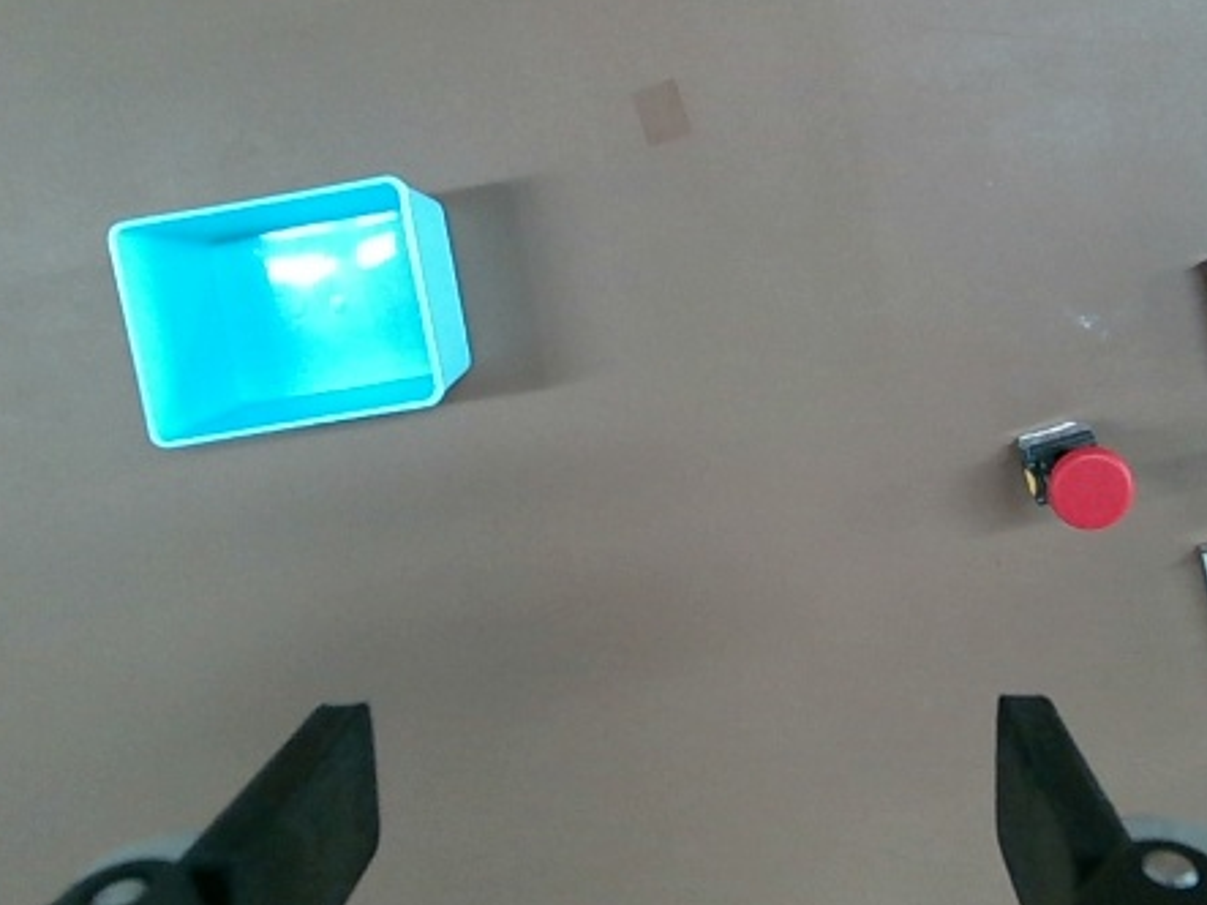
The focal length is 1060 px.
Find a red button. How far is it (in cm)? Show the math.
Pixel: (1091, 489)
Edge pixels: (1055, 464), (1127, 512)
Size in the image = sqrt((1127 - 1055)^2 + (512 - 464)^2) = 87 px
Real size ≈ 4.0 cm
Depth = focal length * real size / size in the image = 1060 * 4.0 / 87 = 48.7 cm
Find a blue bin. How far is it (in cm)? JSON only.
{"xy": [279, 312], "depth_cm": 56.5}
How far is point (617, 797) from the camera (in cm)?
58.1
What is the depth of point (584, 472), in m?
0.57
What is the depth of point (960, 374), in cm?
55.7
